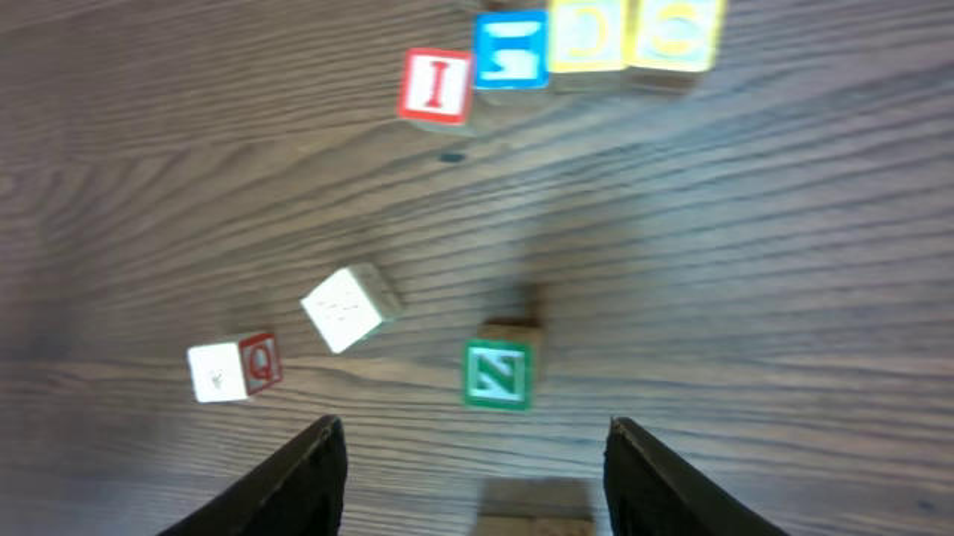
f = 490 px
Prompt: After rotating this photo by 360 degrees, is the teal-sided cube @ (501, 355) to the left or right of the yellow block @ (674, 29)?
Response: Left

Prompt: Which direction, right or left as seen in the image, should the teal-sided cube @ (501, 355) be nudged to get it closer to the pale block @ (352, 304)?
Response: Left

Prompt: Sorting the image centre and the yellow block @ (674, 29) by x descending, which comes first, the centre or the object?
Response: The object

